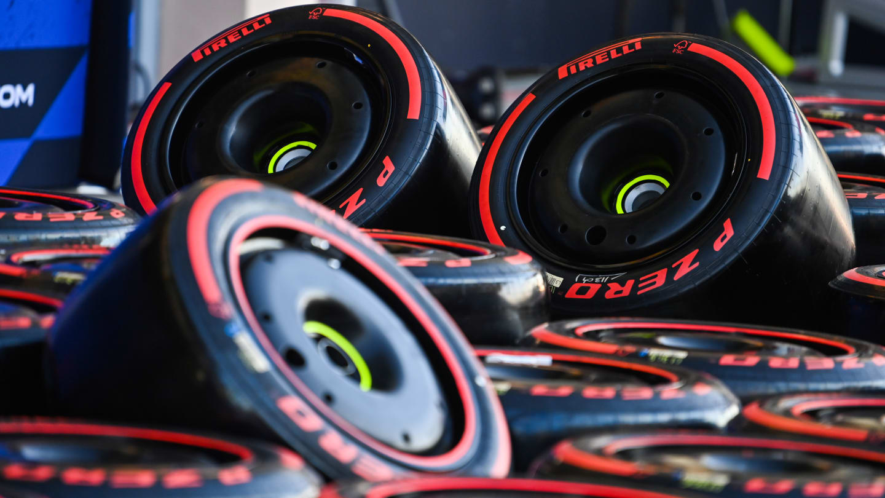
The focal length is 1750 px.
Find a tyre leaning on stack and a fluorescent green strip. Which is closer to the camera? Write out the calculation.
Tyre leaning on stack: at (271, 348), depth ≈ 287.6 cm
Fluorescent green strip: at (343, 347), depth ≈ 320.6 cm
Compare the depths: 287.6 < 320.6
Closer to the camera: tyre leaning on stack
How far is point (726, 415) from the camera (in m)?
3.33
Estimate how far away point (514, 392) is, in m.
3.29
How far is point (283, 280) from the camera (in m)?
3.06
